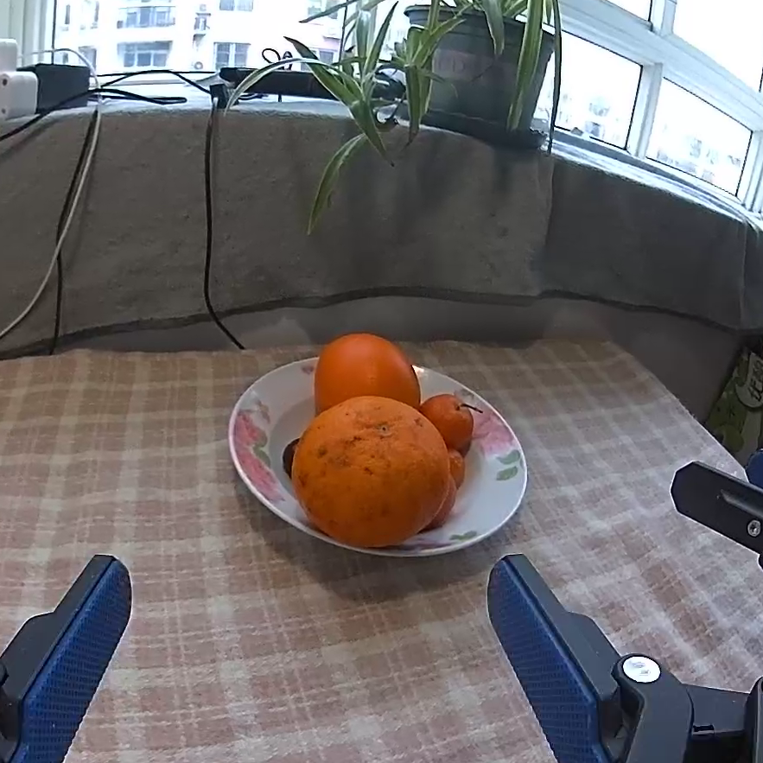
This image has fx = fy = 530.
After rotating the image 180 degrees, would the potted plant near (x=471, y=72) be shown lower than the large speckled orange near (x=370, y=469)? yes
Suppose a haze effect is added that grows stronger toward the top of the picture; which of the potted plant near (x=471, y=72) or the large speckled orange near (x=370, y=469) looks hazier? the potted plant
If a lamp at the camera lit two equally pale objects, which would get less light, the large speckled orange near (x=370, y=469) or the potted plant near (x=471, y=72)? the potted plant
